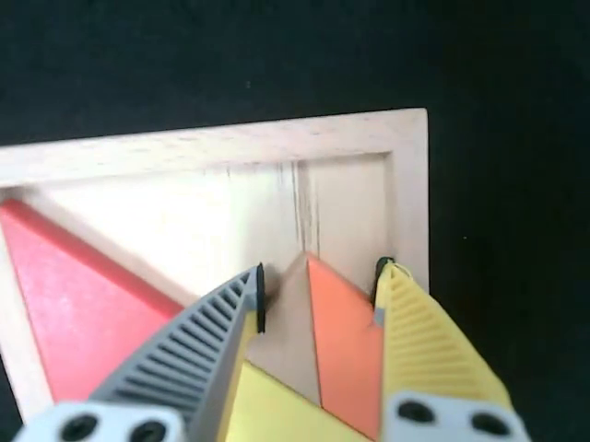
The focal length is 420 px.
viewer distance to the square wooden tray at (277,142) (cm): 12.1
the red triangle at (75,305) distance to camera (cm): 12.6
the yellow triangle at (268,405) z distance from camera (cm): 13.8
viewer distance to the point at (277,175) (cm): 12.7
